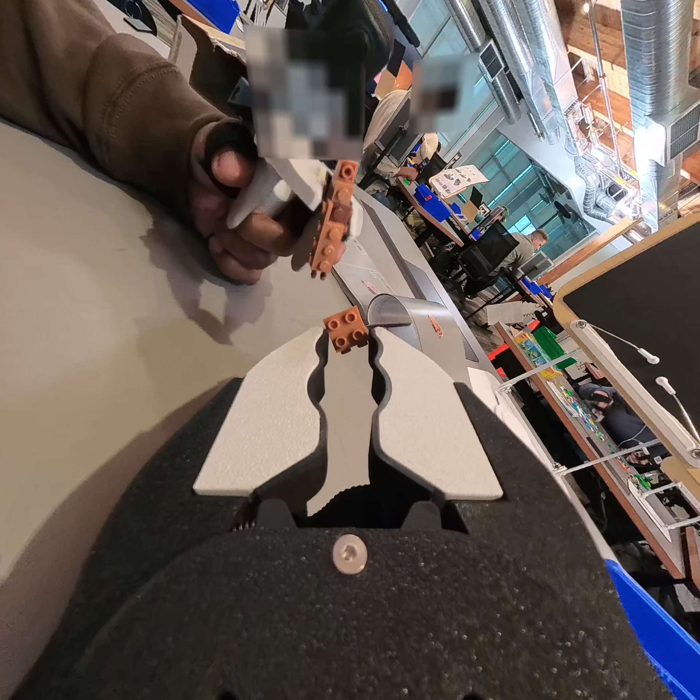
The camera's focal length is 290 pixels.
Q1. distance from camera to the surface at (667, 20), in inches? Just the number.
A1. 86.6

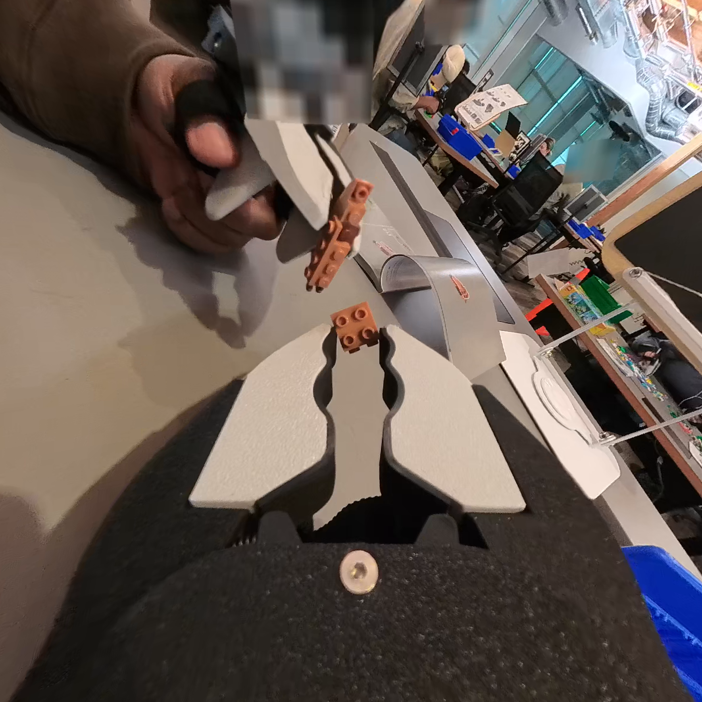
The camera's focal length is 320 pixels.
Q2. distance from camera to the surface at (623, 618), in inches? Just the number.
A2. 1.9

